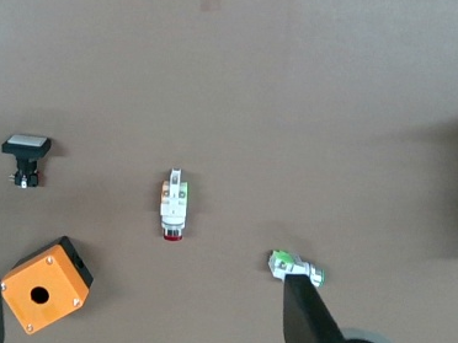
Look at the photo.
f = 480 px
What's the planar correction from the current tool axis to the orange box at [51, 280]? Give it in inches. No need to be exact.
left: 5 inches, then down: 7 inches
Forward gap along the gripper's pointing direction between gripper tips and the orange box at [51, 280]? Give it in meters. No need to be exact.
roughly 0.36 meters
